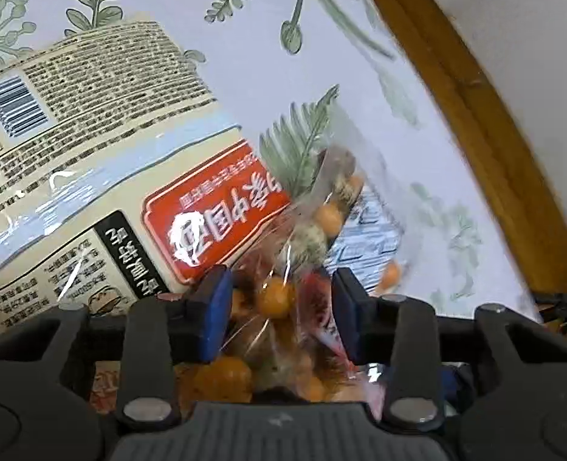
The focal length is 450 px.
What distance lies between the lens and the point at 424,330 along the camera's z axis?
9.3cm

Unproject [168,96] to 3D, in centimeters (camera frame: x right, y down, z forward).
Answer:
(-4.9, -5.6, 18.1)

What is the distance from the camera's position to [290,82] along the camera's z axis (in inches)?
10.82

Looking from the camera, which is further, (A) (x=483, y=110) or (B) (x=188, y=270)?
(A) (x=483, y=110)

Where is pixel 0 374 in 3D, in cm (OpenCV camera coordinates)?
(-4.8, 2.6, 6.4)

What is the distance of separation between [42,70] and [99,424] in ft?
0.488

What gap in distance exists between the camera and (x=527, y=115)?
1.300 m

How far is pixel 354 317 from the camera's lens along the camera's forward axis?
0.391ft

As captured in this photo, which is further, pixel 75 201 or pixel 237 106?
pixel 237 106

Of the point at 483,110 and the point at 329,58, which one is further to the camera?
the point at 483,110

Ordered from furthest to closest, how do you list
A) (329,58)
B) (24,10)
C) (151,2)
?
(329,58), (151,2), (24,10)

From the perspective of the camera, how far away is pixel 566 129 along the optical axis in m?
1.219

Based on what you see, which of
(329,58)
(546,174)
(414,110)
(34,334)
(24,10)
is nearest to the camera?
(34,334)

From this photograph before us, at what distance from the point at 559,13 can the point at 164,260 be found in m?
1.448

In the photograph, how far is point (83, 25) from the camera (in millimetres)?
213

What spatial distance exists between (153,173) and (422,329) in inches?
4.42

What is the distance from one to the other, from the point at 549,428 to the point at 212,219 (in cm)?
14.0

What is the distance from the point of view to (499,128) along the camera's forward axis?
1371 mm

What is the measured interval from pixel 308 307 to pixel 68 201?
92mm

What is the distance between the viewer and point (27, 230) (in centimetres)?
13.4

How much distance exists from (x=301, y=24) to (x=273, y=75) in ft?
0.203

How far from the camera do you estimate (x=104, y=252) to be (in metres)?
0.146

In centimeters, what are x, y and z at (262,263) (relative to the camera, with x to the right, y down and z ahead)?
(-0.7, 1.2, 16.2)
